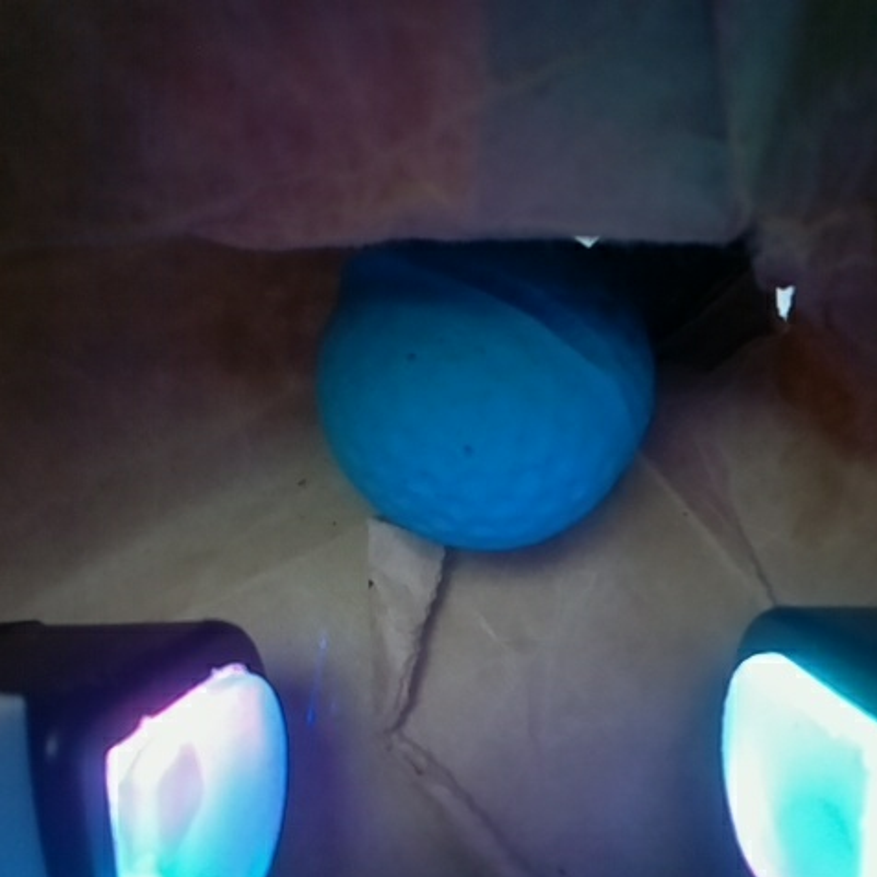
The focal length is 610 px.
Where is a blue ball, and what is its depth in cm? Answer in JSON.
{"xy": [481, 400], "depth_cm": 6.2}
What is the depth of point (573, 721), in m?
0.08
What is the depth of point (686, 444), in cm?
9.0
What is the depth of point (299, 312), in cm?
8.4
